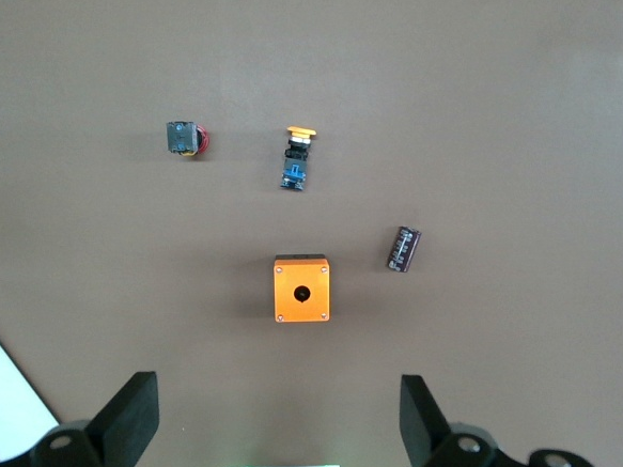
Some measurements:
Measure the point at (15, 222) to the point at (50, 1), straight line. [mm] No need to be exact. Number only.
295
Camera distance of the point at (452, 136), in mm? No need to be exact. Number only.
578
Estimate depth: the point at (89, 314). [mm] No need to be exact. Number only.
599
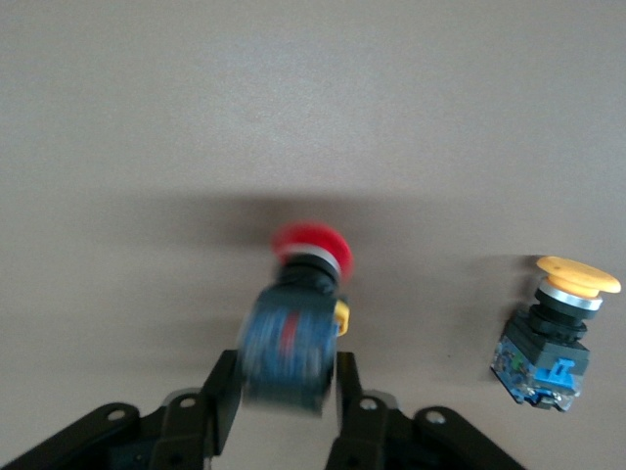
Measure the point at (90, 112) to the point at (419, 391), straight line. [mm] No need to be exact. Number only.
252
Camera distance of the point at (281, 235), in mm? No need to be exact. Number only.
217
Estimate depth: the point at (267, 74). [mm] No need to be exact. Number only.
201
